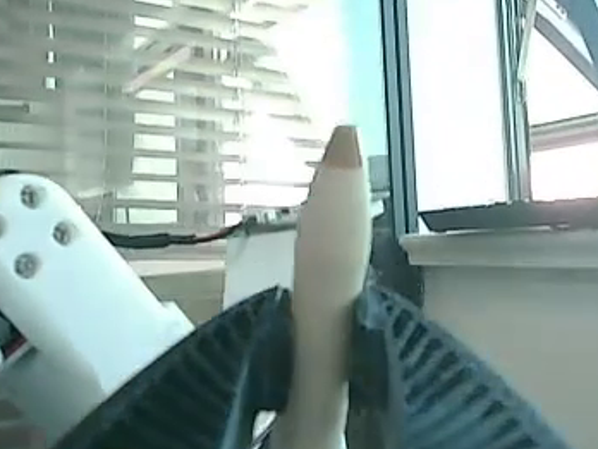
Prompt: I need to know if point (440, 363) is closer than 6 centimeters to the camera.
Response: no

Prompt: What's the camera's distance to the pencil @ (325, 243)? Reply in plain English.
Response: 12.3 centimeters, roughly.

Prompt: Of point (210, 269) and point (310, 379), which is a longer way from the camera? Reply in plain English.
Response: Farther: point (210, 269)

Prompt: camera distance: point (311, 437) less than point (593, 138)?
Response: yes

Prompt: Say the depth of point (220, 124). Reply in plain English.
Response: Maybe 70.7 centimeters.

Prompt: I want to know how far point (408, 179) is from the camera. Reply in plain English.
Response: I'd estimate 74.9 centimeters.

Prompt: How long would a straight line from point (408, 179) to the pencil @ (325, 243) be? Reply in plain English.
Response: It's about 63.6 centimeters.

